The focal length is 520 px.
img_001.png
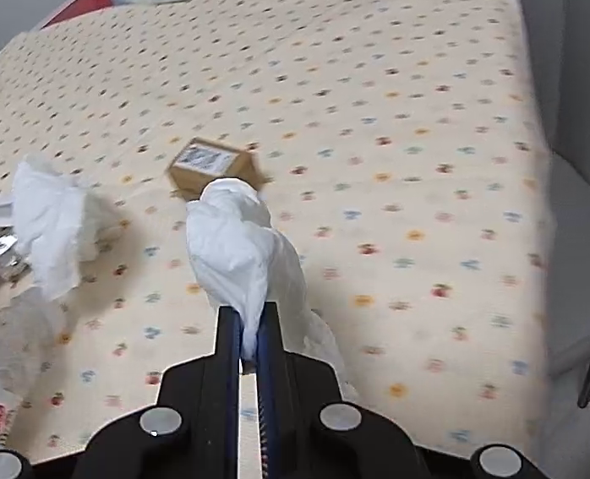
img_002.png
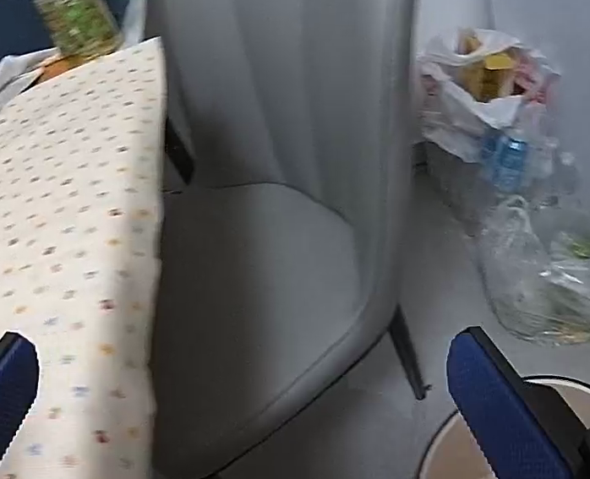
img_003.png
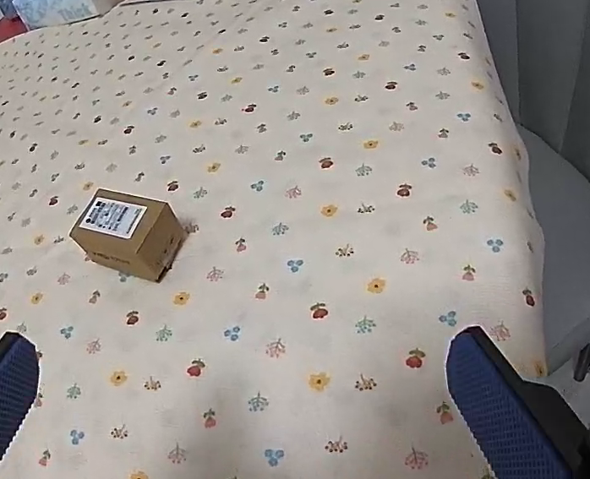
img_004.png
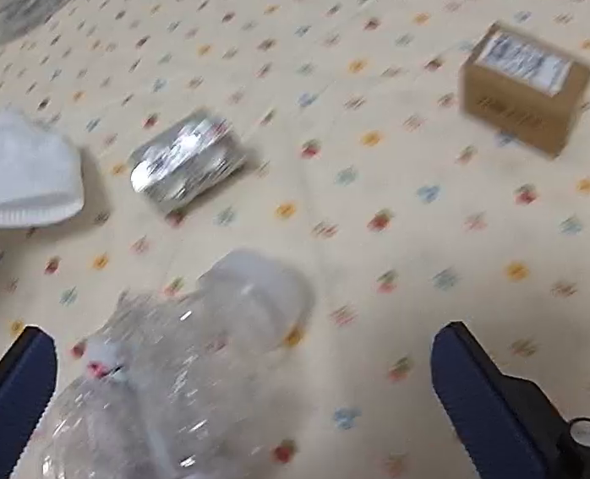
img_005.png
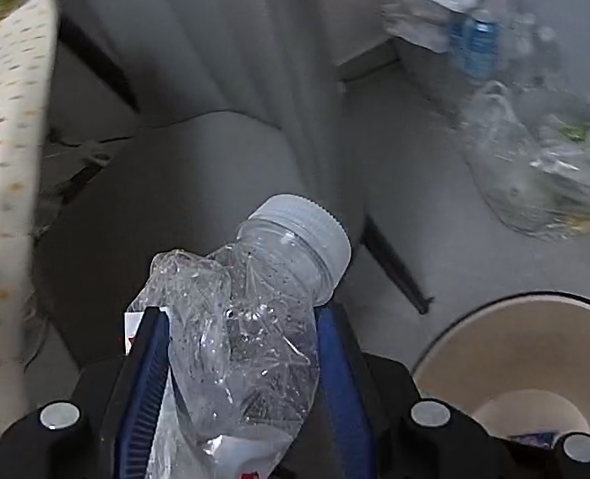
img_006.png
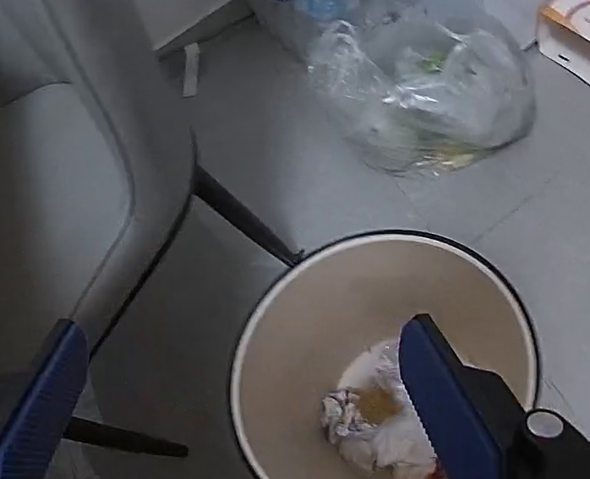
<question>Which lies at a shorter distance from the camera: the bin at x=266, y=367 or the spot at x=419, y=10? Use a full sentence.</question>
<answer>The bin at x=266, y=367 and the spot at x=419, y=10 differ in depth, and the closer of them is the bin at x=266, y=367.</answer>
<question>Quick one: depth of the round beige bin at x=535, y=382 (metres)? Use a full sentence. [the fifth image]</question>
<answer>The image puts the round beige bin at x=535, y=382 at a depth of 0.579m.</answer>
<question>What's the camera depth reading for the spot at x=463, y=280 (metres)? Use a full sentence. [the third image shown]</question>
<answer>The spot at x=463, y=280 lies at roughly 0.205m from the camera.</answer>
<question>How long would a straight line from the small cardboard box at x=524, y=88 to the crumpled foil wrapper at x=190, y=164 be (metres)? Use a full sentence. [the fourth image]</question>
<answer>In the real scene, the small cardboard box at x=524, y=88 and the crumpled foil wrapper at x=190, y=164 are separated by 0.128m, point to point.</answer>
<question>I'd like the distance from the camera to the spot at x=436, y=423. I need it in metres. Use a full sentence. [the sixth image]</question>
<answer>The spot at x=436, y=423 appears at a camera distance of 0.098m.</answer>
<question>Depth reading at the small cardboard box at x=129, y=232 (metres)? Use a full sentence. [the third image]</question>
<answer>The estimated depth of the small cardboard box at x=129, y=232 from the camera is 0.233m.</answer>
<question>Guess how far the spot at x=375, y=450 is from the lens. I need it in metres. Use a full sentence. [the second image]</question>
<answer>The spot at x=375, y=450 appears at a camera distance of 0.907m.</answer>
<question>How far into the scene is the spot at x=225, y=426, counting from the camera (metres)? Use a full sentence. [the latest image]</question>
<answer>The distance from the camera to the spot at x=225, y=426 is 0.818m.</answer>
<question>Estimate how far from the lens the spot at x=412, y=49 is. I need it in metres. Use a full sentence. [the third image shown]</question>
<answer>From where the picture was taken, the spot at x=412, y=49 is about 0.317m away.</answer>
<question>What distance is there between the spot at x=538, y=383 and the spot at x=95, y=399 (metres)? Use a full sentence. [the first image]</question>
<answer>The real-world distance between the spot at x=538, y=383 and the spot at x=95, y=399 is approximately 0.207m.</answer>
